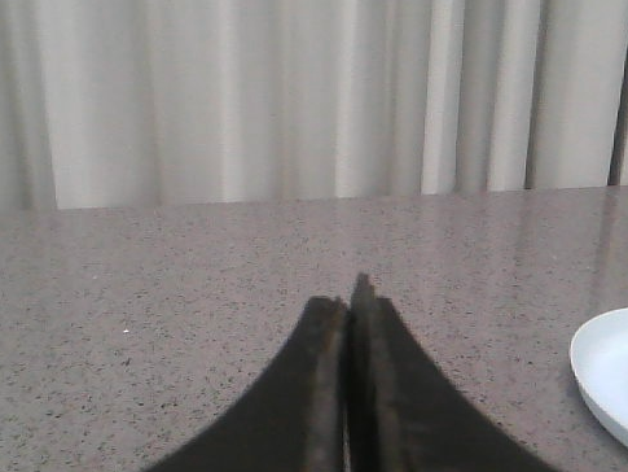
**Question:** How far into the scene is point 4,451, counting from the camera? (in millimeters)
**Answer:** About 365mm.

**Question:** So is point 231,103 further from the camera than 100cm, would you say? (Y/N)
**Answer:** N.

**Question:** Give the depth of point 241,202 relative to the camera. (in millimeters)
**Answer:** It's 748mm away.

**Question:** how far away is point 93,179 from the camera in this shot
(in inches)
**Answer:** About 28.5in.

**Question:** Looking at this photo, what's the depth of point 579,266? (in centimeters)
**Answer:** I'd say 57.3cm.

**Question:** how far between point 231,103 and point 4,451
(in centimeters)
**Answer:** Around 44.7cm, point to point.

